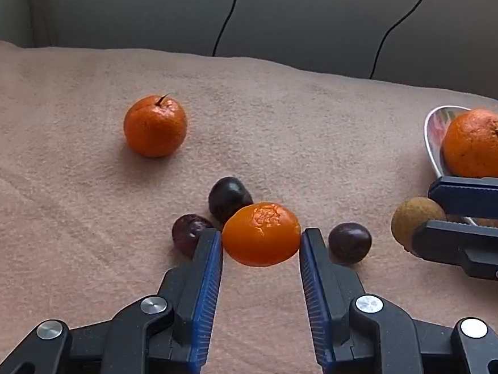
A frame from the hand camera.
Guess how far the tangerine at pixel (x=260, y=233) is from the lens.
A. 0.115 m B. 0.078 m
A.

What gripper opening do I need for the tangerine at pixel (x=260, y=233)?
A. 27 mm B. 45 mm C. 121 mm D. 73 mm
A.

